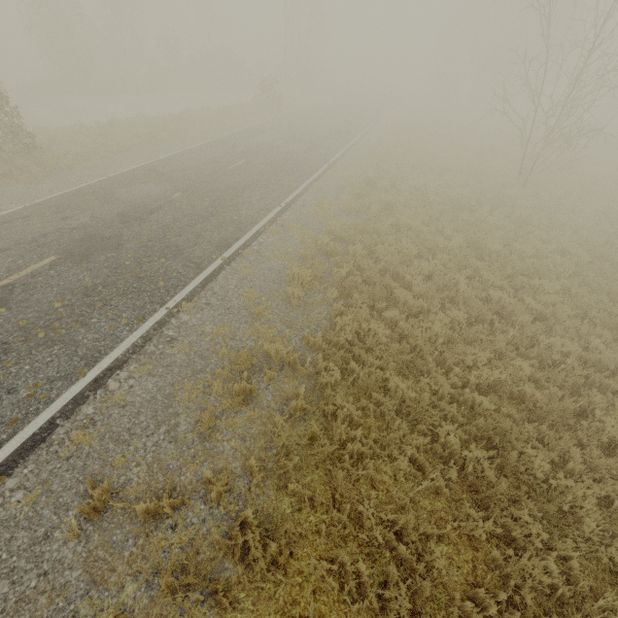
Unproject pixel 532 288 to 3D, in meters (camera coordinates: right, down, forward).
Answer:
(6.99, -0.65, 9.71)

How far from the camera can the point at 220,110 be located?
24.3 m

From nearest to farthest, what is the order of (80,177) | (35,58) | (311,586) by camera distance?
(311,586) < (80,177) < (35,58)

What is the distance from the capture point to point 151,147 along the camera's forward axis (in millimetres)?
16714

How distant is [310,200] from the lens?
13062 millimetres

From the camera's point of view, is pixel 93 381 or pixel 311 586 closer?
pixel 311 586

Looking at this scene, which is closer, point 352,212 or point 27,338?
point 27,338

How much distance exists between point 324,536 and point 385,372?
10.3ft

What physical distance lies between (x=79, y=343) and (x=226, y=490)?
13.6ft

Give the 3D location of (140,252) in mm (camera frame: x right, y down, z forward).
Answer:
(-4659, -1570, 8584)

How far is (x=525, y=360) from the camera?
7.40 metres

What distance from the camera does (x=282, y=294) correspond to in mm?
8140

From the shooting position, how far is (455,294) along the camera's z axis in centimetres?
871

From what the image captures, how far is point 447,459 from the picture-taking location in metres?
5.42

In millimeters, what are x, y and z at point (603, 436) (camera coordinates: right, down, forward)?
(5188, 2249, 5475)

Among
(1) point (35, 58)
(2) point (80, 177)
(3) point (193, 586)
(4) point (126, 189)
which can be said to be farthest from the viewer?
(1) point (35, 58)

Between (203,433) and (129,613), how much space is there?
2165mm

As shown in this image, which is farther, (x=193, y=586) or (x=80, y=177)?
(x=80, y=177)

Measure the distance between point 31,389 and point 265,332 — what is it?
13.6ft

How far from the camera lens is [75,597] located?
3.60m

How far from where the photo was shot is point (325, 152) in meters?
18.3
